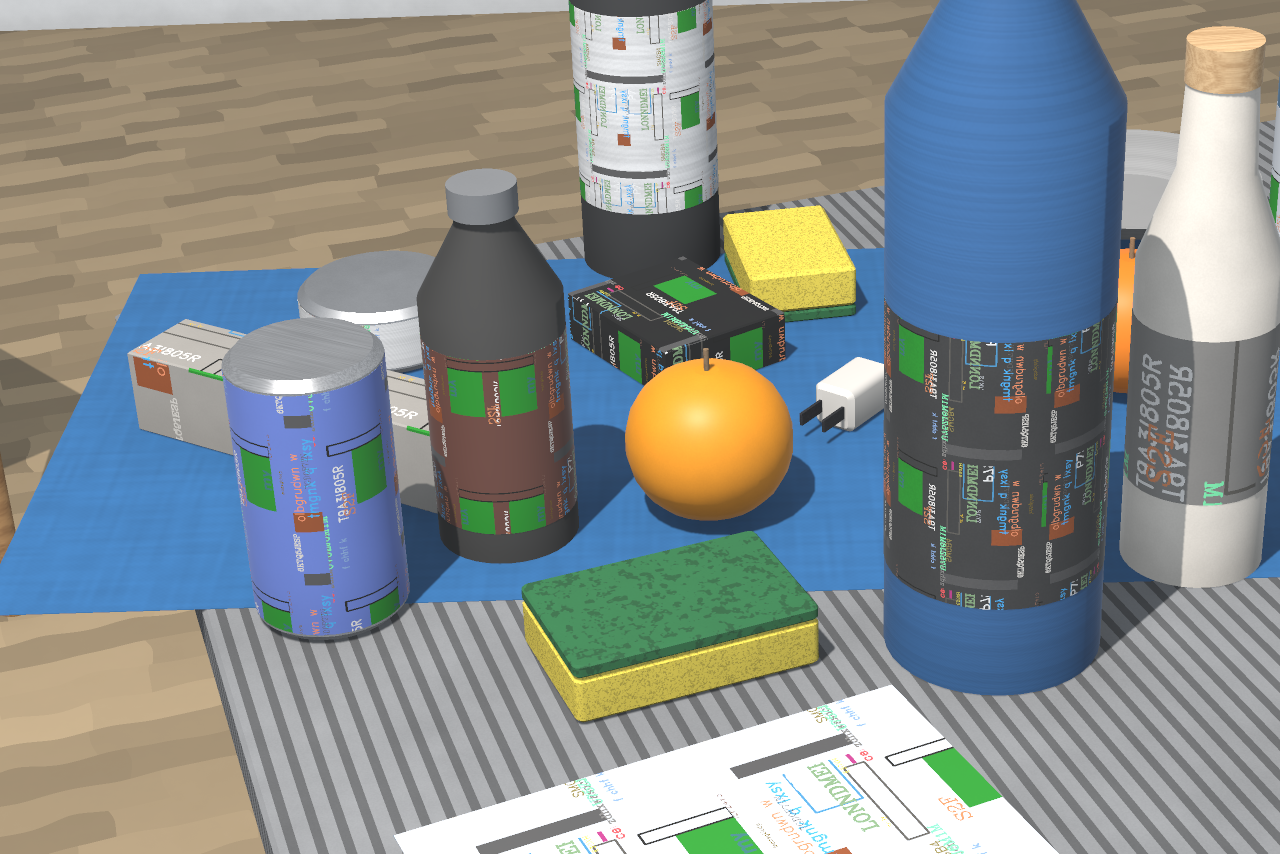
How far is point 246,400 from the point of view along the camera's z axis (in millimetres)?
964

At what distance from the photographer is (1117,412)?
3.804 feet

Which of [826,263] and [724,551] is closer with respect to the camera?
[724,551]

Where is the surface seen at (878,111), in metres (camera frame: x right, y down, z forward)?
(0.316, -0.418, 3.211)

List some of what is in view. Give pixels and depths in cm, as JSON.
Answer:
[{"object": "sponge", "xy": [791, 262], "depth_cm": 126.2}, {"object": "can", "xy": [317, 476], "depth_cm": 97.3}]

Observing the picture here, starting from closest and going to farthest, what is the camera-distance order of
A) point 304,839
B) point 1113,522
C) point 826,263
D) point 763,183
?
point 304,839, point 1113,522, point 826,263, point 763,183

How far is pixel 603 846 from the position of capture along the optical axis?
0.865 metres

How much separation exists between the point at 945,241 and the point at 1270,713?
0.232 meters

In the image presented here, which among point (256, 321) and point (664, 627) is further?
point (256, 321)

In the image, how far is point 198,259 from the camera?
113.46 inches

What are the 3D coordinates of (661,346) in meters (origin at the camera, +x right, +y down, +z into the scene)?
(0.011, -0.039, 1.183)

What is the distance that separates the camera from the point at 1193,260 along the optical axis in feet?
3.133

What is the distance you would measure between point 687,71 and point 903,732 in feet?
1.536

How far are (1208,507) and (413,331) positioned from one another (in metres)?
0.421

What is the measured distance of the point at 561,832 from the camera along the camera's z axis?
0.873 metres

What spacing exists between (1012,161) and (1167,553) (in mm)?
239

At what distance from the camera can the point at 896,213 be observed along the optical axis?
89.0 cm

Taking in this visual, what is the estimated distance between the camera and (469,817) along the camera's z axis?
2.898 feet
